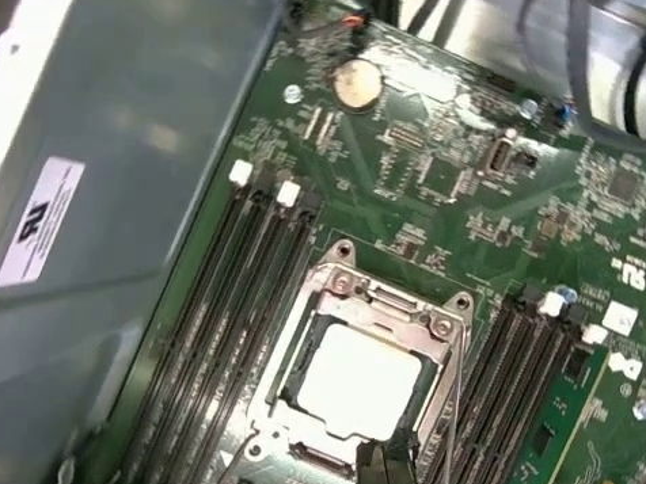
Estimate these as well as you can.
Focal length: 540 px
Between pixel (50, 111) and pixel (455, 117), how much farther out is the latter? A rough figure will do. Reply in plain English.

About 12 cm.

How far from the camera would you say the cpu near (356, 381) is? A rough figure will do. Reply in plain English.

About 22 cm from the camera.

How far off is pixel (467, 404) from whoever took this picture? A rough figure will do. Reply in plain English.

I'd estimate 23 cm.

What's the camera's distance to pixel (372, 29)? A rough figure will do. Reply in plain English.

Pixel (372, 29) sits about 23 cm away.

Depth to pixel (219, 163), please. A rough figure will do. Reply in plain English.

Roughly 23 cm.

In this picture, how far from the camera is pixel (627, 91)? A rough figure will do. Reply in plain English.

23 cm or so.

